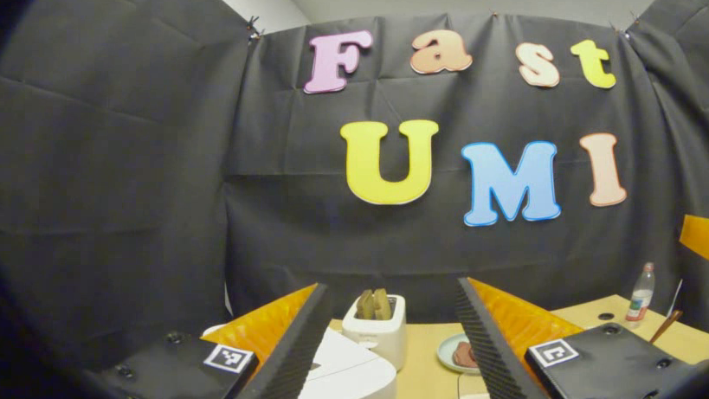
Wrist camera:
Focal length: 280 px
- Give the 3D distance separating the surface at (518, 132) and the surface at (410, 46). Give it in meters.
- 0.628 meters
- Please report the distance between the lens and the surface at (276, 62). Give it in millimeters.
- 1197 millimeters
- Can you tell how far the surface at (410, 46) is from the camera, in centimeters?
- 100.6 centimeters
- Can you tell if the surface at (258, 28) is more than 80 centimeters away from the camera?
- yes
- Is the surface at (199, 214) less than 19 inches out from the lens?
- no
